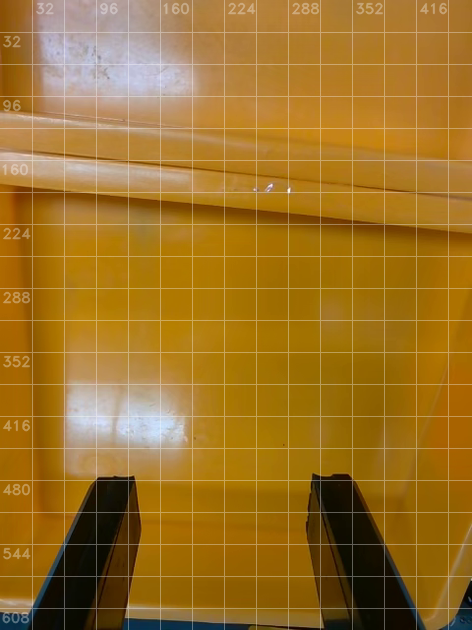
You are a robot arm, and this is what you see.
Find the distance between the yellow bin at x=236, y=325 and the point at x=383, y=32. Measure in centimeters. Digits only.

19.1

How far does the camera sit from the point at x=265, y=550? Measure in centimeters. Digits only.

32.0

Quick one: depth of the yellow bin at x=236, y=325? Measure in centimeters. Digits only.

26.7

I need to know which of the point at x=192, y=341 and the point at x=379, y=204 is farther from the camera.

point at x=192, y=341

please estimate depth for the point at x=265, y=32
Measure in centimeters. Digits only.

20.9

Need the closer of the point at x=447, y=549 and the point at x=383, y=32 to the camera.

point at x=383, y=32

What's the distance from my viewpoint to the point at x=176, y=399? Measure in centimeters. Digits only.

28.6

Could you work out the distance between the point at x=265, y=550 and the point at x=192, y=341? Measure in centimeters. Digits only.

19.4

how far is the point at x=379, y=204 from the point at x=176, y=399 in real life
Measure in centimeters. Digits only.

19.2

